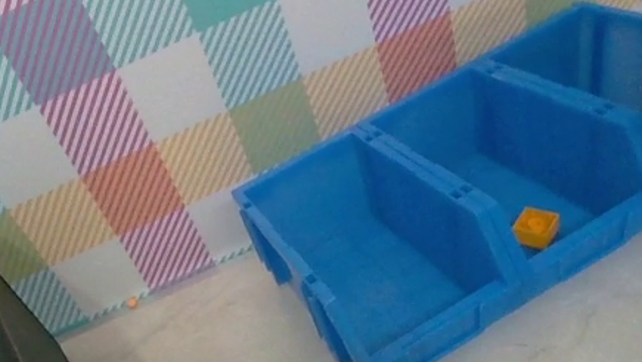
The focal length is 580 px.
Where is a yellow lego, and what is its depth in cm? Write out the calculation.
Position in the image: (536, 226)
Edges: (532, 248), (540, 210)
Size in the image = sqrt((540 - 532)^2 + (248 - 210)^2) = 39 px
True size: about 3.7 cm
Depth = focal length * true size / size in the image = 580 * 3.7 / 39 = 55.0 cm
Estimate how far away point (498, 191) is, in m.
0.625
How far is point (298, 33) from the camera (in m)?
0.596
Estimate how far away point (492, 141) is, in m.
0.644
